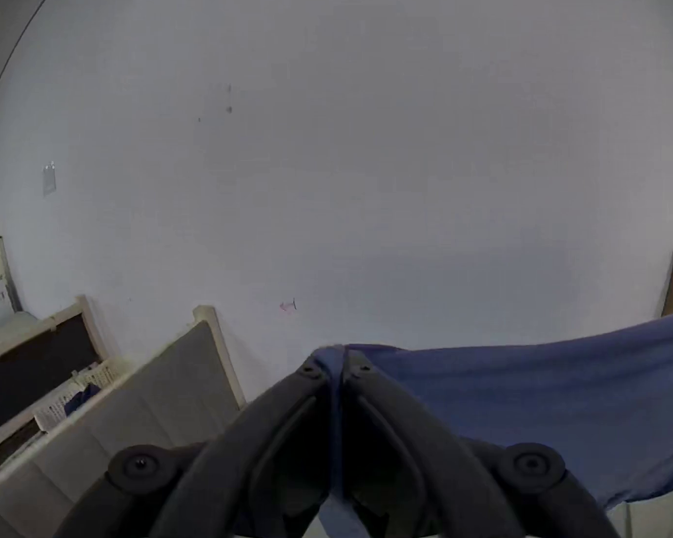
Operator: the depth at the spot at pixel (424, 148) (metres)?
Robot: 0.540 m
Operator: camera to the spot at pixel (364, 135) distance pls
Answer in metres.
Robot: 0.557 m
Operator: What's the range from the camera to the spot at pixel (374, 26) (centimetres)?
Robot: 45.9 cm
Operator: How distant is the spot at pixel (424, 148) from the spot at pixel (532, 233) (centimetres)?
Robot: 32.6 cm
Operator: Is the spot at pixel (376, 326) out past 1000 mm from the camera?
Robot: no
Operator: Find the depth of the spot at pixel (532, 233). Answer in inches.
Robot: 21.5 in
